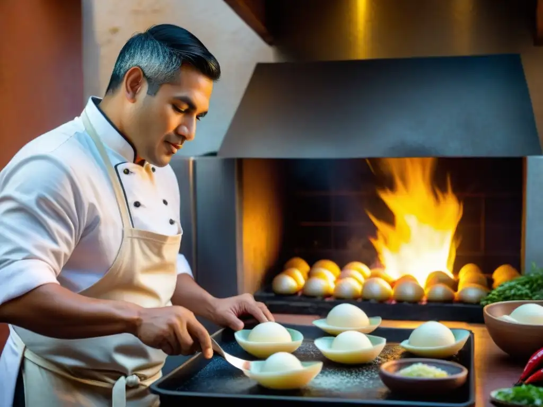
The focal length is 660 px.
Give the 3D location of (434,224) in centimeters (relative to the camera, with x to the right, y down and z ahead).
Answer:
(70, 9, 282)

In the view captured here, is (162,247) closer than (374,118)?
Yes

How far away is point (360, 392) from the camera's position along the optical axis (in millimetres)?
1273

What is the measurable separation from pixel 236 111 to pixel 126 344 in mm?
1230

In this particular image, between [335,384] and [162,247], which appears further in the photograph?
[162,247]

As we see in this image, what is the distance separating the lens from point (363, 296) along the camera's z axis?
8.05 ft

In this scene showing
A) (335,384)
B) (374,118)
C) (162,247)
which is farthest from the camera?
(374,118)

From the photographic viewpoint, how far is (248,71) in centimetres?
298

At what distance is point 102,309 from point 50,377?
1.12ft

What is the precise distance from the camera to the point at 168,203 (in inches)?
68.4

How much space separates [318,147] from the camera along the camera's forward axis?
2385mm

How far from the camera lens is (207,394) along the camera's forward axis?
1207 mm

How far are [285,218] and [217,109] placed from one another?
0.60 m

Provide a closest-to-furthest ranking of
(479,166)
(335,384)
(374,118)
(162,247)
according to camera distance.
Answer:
(335,384) → (162,247) → (374,118) → (479,166)

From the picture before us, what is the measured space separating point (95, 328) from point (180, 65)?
0.59 metres

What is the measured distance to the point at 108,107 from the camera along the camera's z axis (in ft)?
5.13

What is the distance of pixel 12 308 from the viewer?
128cm

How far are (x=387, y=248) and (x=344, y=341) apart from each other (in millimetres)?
1462

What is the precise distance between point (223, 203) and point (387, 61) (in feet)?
2.74

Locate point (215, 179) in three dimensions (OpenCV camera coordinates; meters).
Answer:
(-0.21, -0.09, 2.45)

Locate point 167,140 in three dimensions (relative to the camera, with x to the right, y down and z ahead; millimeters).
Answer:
(-237, -145, 1499)

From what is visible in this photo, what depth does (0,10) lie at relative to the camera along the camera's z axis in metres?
2.52

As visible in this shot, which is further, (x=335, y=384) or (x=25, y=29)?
(x=25, y=29)
